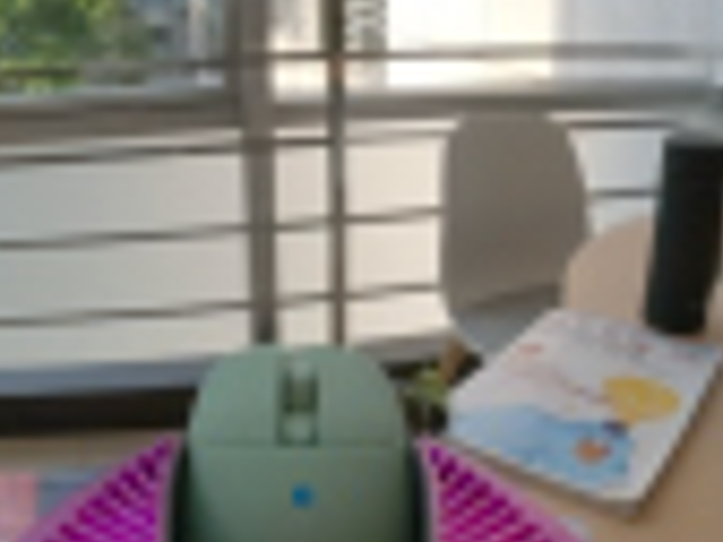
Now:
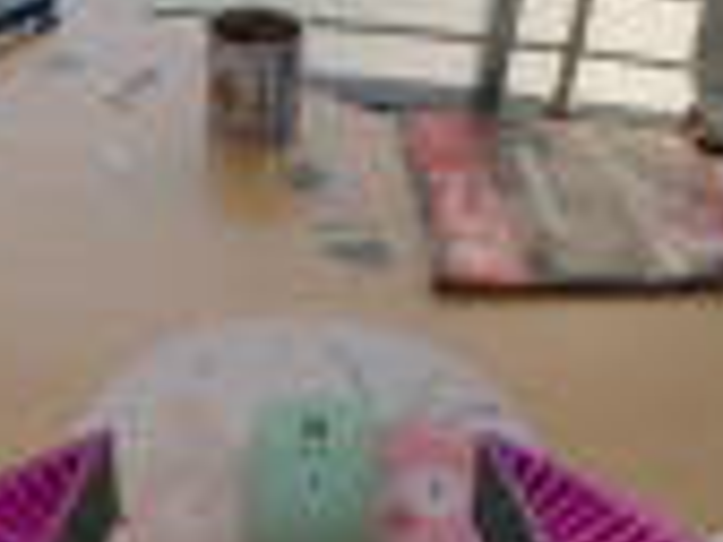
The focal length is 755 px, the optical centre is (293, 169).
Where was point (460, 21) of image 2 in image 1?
[225, 290]
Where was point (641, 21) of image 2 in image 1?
[399, 250]
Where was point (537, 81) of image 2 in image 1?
[312, 333]
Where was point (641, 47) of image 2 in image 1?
[404, 276]
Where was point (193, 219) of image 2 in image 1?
out of view
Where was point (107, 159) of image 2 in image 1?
out of view
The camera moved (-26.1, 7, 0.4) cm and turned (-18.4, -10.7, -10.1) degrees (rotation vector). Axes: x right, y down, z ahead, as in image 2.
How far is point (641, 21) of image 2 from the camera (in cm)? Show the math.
Same point in image 1: (399, 250)
Lens distortion: too large to triangulate
Estimated depth ≈ 183.9 cm
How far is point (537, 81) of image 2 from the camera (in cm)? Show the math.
Same point in image 1: (312, 333)
Lens distortion: too large to triangulate
Estimated depth ≈ 198.3 cm
